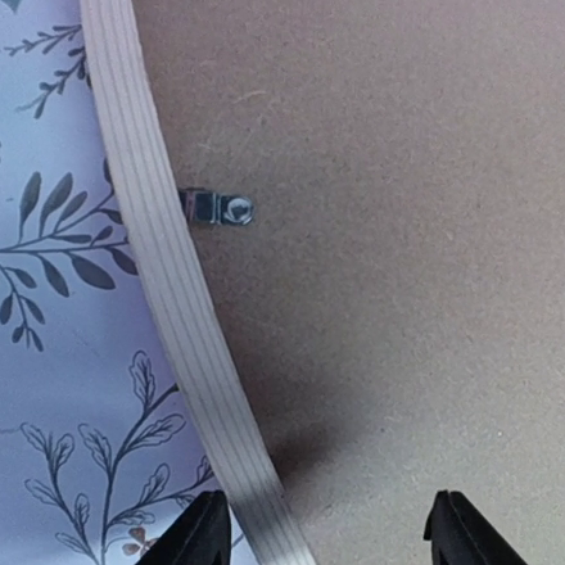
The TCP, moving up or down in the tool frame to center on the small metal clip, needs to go 6 cm up.
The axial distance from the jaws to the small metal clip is 5 cm.
